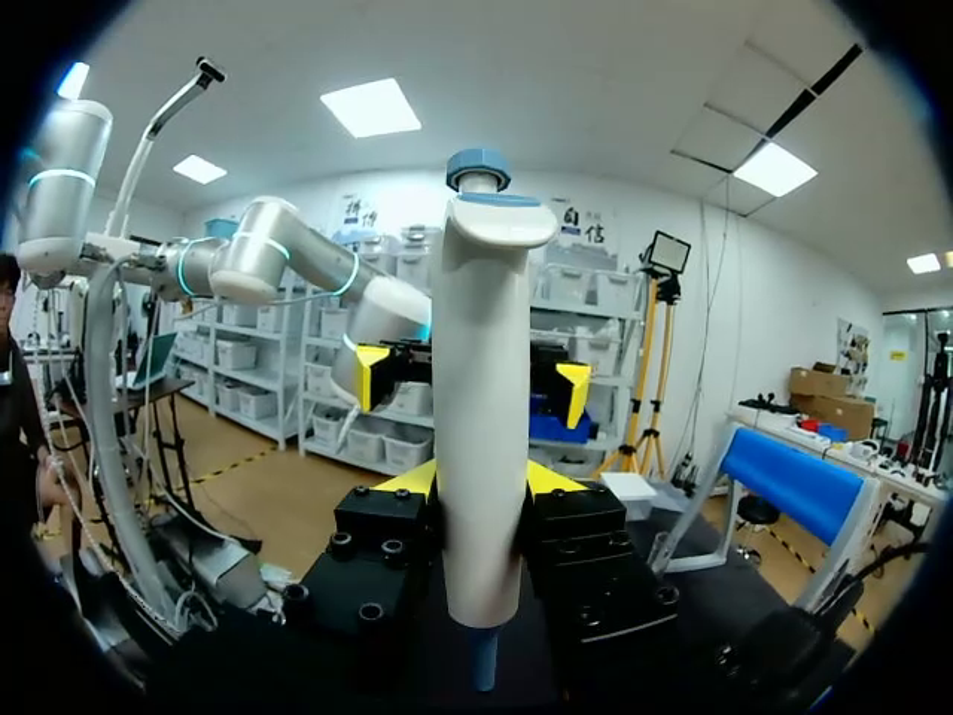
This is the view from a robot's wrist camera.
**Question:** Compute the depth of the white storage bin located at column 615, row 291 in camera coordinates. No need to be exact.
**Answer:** 1.82 metres

